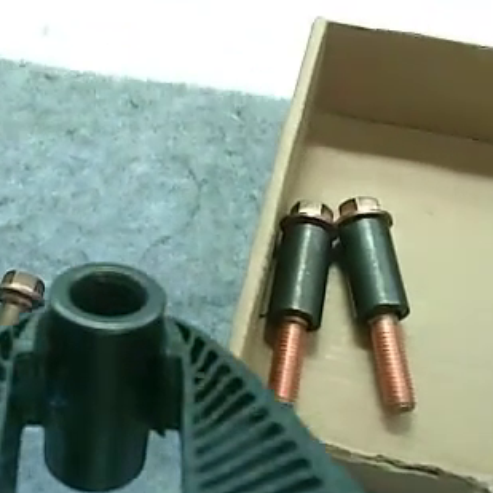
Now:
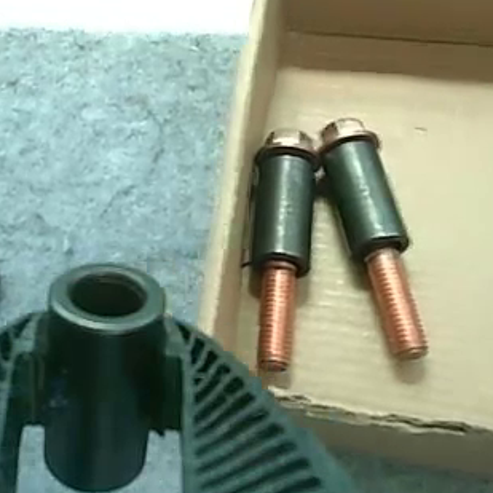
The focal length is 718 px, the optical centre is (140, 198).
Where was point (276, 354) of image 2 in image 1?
[284, 397]
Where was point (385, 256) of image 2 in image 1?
[386, 321]
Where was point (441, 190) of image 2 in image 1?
[442, 269]
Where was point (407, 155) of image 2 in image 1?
[414, 234]
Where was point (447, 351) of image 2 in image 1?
[431, 408]
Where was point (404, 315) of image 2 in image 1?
[398, 373]
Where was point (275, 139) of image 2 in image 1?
[300, 209]
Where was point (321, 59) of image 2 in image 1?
[346, 140]
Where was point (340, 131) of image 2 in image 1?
[358, 208]
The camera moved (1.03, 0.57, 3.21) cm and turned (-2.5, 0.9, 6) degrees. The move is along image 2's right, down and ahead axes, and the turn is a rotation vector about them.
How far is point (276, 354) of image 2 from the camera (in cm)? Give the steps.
Same point in image 1: (284, 397)
Lens distortion: small
Without the rotation = (284, 397) rotated by (2.5, -0.9, -6) degrees = (289, 348)
Parallax in x = 289 − 276 = 13 px
Pixels from centre = 289 − 140 = 149 px
Depth = (focal length × move right − pixels from centre × move ahead) ÷ parallax = (718 × 1.03 − 149 × 3.21) ÷ 13 = (739.54 − 478.29) ÷ 13 = 261.25 ÷ 13 = 20.1 cm
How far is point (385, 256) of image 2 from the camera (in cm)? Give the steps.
Same point in image 1: (386, 321)
Lens distortion: small
Without the rotation = (386, 321) rotated by (2.5, -0.9, -6) degrees = (382, 263)
Parallax in y = 263 − 256 = 7 px, too small to triangulate
Depth by eye ≈ 21.1 cm
